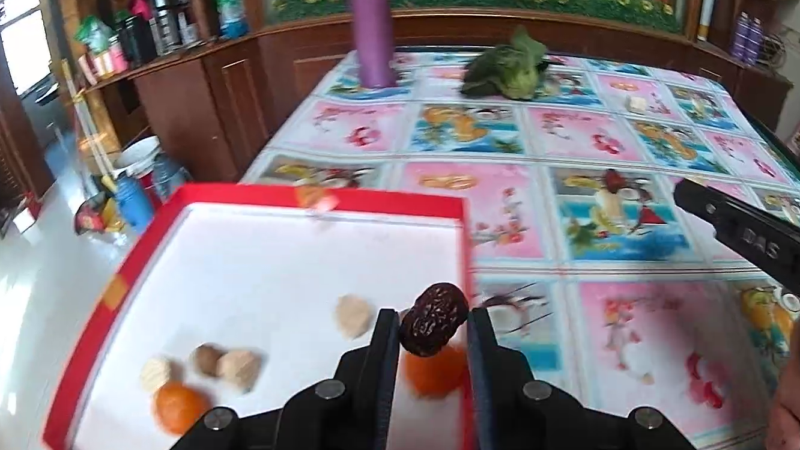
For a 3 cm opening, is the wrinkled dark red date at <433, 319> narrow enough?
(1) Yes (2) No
(1) Yes

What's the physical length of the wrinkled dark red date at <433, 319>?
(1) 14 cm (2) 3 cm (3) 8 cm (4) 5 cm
(2) 3 cm

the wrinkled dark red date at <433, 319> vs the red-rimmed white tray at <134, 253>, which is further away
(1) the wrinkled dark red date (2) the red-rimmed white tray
(2) the red-rimmed white tray

